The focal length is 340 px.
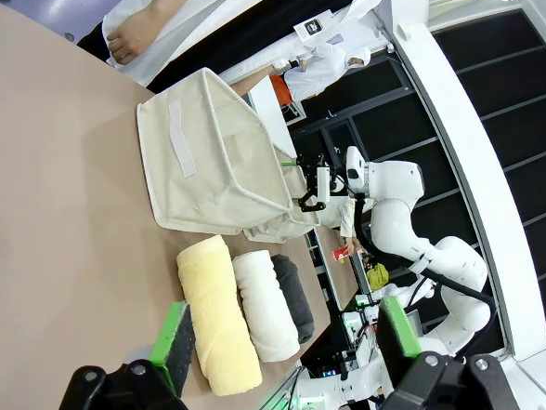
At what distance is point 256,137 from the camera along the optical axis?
2.424 ft

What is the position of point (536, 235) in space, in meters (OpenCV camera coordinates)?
(3.431, 0.375, 3.420)

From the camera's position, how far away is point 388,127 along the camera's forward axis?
4562 mm

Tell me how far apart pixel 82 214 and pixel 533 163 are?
4.910 metres

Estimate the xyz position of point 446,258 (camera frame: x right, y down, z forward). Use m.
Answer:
(0.461, 0.142, 0.806)

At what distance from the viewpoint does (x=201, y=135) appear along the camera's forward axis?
0.461 metres

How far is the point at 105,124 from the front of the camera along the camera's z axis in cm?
43.1

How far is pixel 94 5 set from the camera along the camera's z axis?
61.55 inches

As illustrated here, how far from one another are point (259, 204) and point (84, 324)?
1.048 ft

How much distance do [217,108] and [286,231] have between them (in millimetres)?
349

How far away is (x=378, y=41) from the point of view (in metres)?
4.189

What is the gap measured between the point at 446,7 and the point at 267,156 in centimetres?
510.5

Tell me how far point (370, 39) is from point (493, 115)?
2.008 m

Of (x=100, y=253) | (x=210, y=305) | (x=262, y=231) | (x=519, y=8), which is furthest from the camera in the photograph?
(x=519, y=8)

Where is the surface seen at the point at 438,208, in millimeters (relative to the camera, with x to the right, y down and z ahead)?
(2277, 41, 4241)

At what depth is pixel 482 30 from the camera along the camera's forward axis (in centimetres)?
393.0

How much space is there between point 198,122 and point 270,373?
0.485 metres

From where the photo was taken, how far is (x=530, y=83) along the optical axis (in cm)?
357.6

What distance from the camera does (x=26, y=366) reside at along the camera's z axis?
20.5 centimetres

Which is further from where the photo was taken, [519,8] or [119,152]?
[519,8]

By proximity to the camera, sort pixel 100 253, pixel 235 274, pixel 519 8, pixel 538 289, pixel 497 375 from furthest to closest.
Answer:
1. pixel 519 8
2. pixel 538 289
3. pixel 235 274
4. pixel 100 253
5. pixel 497 375

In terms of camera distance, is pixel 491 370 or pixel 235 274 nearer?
pixel 491 370
